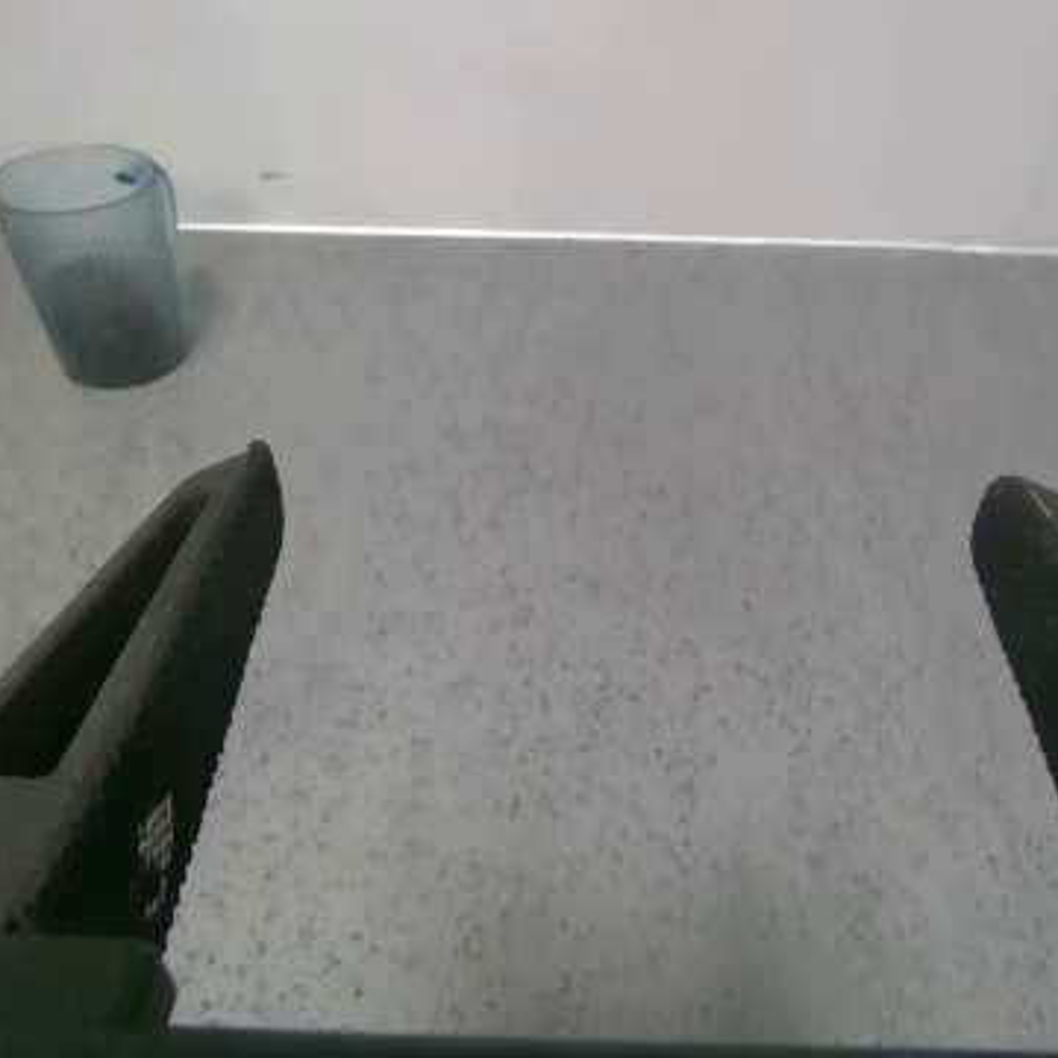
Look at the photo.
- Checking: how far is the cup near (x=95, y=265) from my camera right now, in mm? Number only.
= 490
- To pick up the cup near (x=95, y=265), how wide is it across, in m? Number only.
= 0.082
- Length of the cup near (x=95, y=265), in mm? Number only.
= 132
